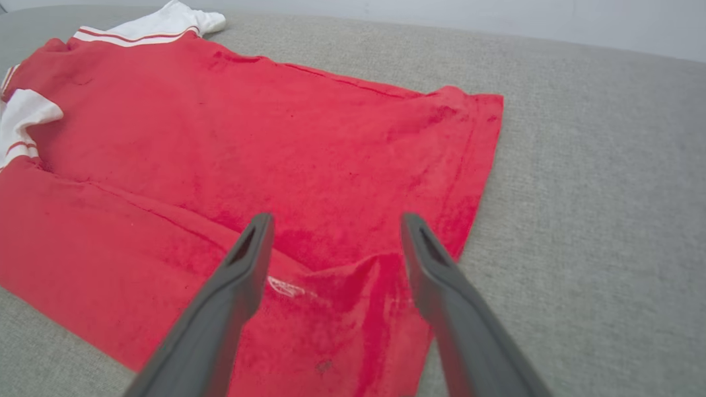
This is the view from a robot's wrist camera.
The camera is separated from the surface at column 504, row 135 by 8.7 in.
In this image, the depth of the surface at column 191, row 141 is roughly 8.8 in.
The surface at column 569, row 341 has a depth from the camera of 5.8 in.
